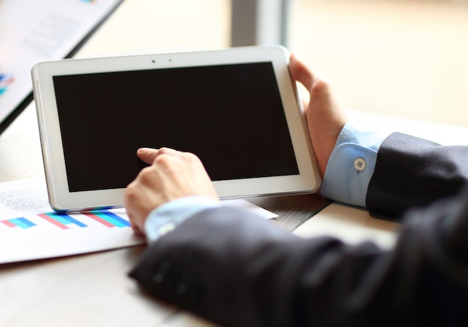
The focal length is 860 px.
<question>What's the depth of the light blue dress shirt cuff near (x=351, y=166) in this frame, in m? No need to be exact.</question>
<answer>roughly 0.81 m</answer>
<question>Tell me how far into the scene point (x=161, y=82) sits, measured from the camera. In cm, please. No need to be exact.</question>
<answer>roughly 82 cm</answer>
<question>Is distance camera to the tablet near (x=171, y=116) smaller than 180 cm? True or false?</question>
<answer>true</answer>
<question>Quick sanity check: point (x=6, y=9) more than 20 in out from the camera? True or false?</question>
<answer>true</answer>
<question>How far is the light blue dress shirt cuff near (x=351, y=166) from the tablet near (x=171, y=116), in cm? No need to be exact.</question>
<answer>roughly 17 cm</answer>
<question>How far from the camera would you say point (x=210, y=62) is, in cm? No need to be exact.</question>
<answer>roughly 84 cm</answer>
